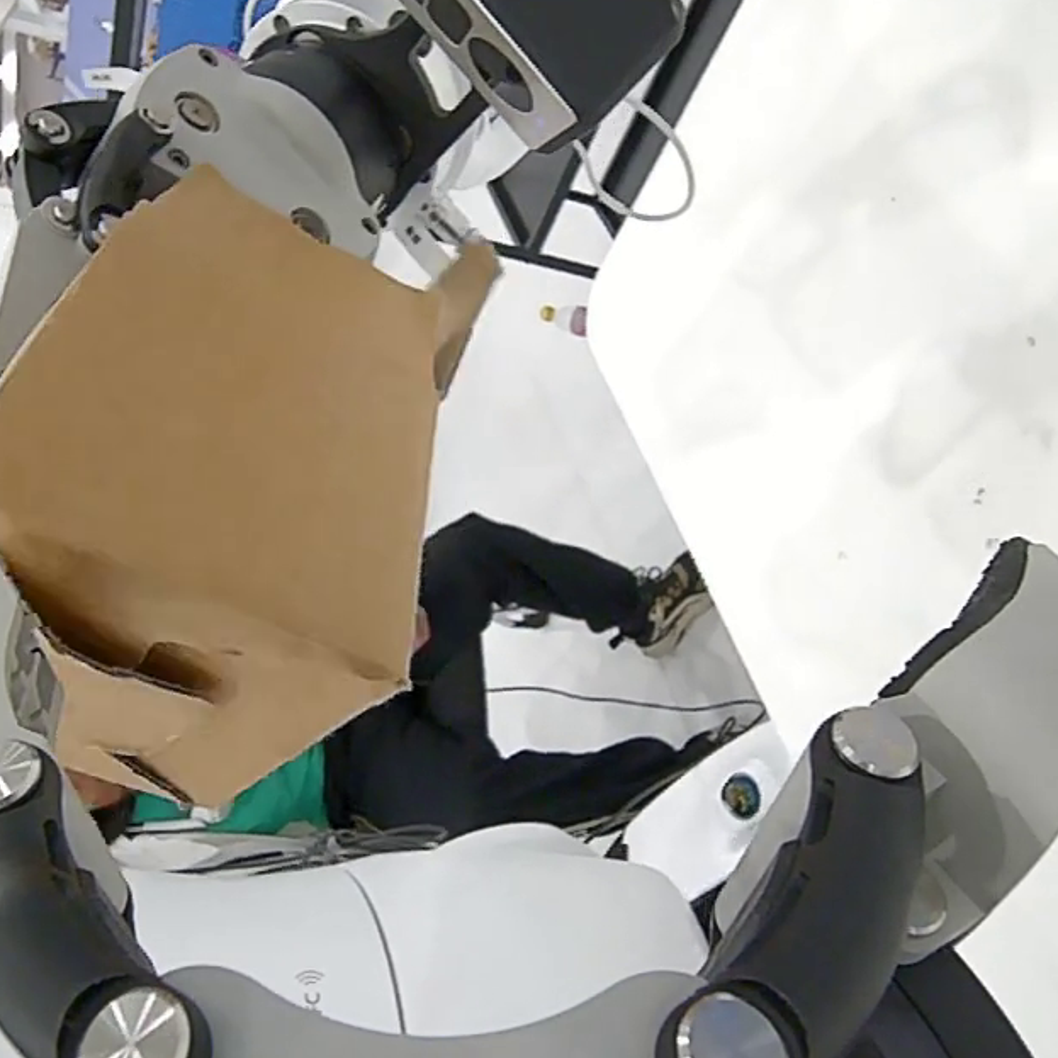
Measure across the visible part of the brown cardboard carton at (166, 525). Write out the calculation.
Real span ≈ 12.5 cm
Edge pixels: (97, 773), (257, 204)
Apparent span = √((257 - 97)² + (773 - 204)²) = 591 px
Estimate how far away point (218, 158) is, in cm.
19.9
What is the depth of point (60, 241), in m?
0.19
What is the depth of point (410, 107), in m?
0.23
